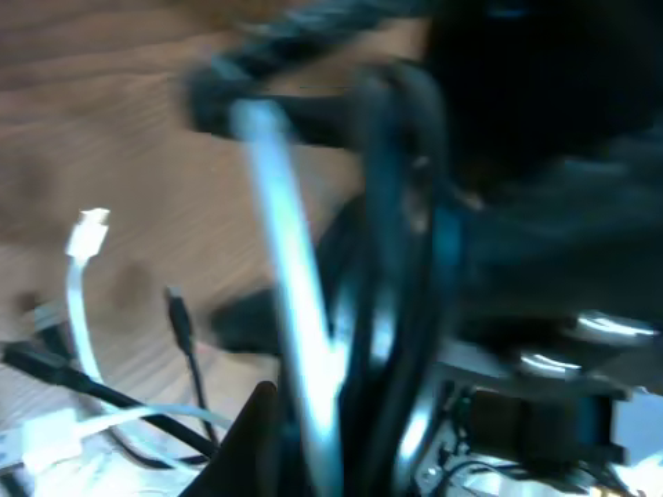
1. How far from the camera would you say the point at 315,80 is?
Estimated at 40.7 cm.
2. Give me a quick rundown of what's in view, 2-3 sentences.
A wrist-camera view shows dark, out-of-focus gripper parts and shiny cable-like strands filling the middle and right. Behind them is a brown wood-look surface. Several black and white cables with connectors lie at the lower left, with more clutter at the lower right.
3. Tell me which of the point at 388,262 and the point at 223,149 is more distant from the lens.
I think the point at 223,149.
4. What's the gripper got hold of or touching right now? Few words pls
Looks like a bundle of blurry dark cables
5. Less than 70 cm between the lens and the point at 543,421?
yes
6. What distance is the black plug at 177,311 from the camera at?
It's about 29.6 cm away.
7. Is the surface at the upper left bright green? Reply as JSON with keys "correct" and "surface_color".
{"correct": false, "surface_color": "brown"}
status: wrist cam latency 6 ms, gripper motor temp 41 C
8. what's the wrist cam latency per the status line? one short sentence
The wrist cam latency is 6 ms.
